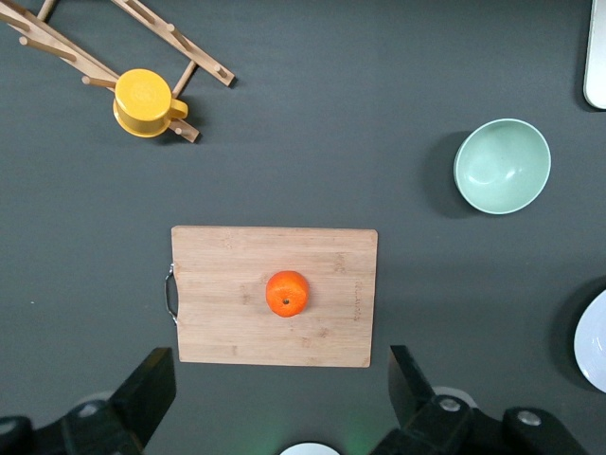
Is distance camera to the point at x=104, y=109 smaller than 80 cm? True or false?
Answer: True
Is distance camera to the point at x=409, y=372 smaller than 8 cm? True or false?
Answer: False
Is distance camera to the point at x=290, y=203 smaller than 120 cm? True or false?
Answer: True
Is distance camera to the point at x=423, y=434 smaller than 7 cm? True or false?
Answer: False
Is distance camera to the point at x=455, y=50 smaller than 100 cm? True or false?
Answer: True
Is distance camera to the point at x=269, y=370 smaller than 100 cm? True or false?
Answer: True
